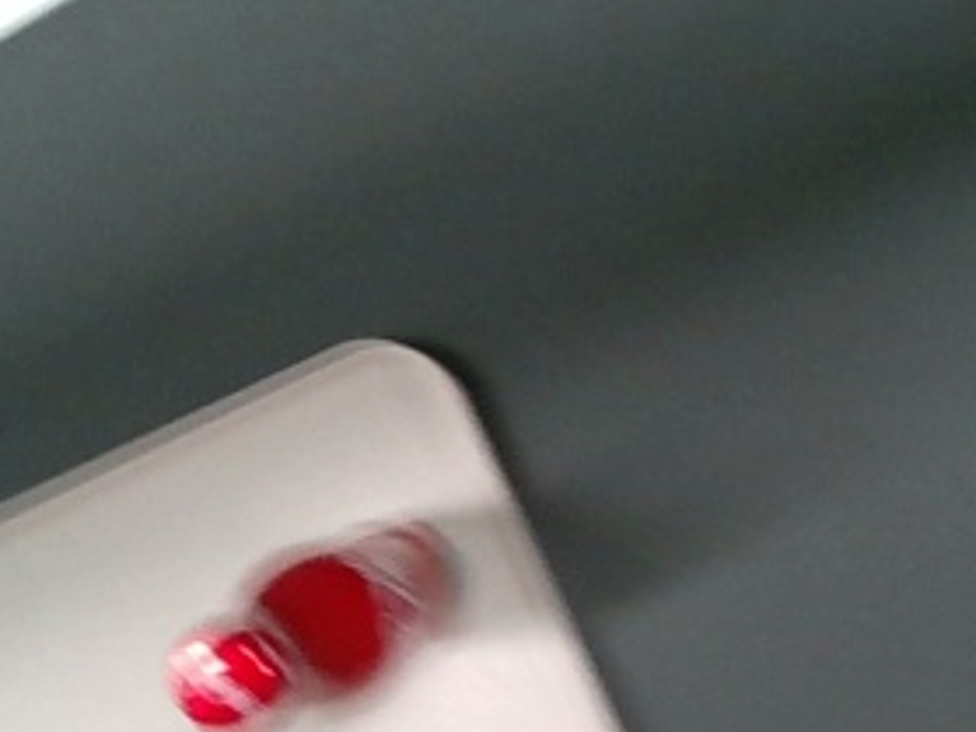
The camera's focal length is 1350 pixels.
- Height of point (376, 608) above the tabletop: 107 millimetres
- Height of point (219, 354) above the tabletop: 0 millimetres
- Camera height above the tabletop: 511 millimetres
